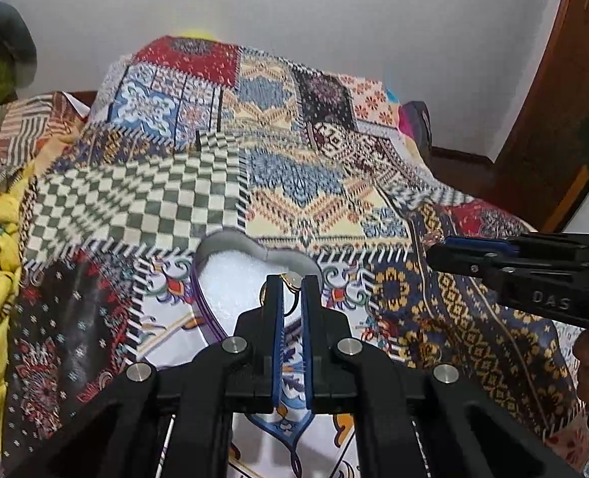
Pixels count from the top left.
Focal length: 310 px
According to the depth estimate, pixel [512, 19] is 1157 millimetres from the camera.
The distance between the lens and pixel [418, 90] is 1493 millimetres.
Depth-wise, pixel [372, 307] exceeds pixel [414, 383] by 200 millimetres.
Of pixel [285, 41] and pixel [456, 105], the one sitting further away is pixel [456, 105].
